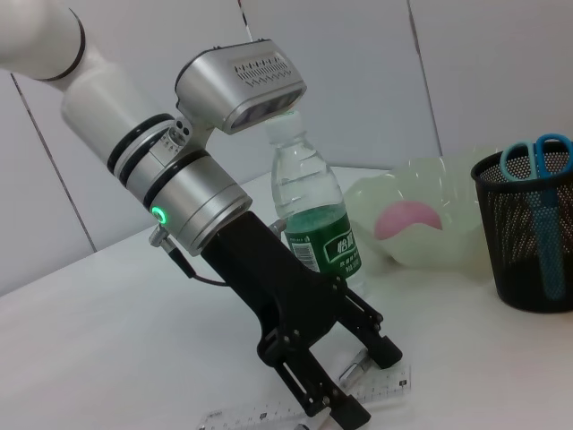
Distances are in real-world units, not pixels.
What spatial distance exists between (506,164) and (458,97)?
0.27 metres

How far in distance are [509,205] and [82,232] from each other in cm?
72.3

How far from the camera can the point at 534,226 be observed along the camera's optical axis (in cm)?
37.4

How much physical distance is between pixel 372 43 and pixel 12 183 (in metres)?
0.58

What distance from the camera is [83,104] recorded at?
0.34 m

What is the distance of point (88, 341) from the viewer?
0.59 meters

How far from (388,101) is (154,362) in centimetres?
48.3

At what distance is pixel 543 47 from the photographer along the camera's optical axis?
55.4 centimetres

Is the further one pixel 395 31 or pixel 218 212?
pixel 395 31

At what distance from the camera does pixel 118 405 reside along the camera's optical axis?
1.493 ft

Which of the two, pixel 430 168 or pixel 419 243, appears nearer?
pixel 419 243

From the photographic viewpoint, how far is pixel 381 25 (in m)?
0.72

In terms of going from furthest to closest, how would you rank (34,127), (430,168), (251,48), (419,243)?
(34,127) → (430,168) → (419,243) → (251,48)

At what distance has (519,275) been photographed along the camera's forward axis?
396mm

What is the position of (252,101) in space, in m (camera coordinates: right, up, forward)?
(-0.023, 0.066, 0.312)

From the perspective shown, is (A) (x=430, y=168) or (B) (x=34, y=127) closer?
(A) (x=430, y=168)

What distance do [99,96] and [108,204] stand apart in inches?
23.81

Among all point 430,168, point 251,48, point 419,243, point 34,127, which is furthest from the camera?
point 34,127

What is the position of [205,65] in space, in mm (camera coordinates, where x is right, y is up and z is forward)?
(-50, 85, 309)

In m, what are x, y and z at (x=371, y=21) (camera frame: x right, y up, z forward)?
(0.106, 0.264, 0.737)

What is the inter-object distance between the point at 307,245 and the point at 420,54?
356mm

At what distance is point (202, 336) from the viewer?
0.52 m

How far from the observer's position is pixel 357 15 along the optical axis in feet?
2.47
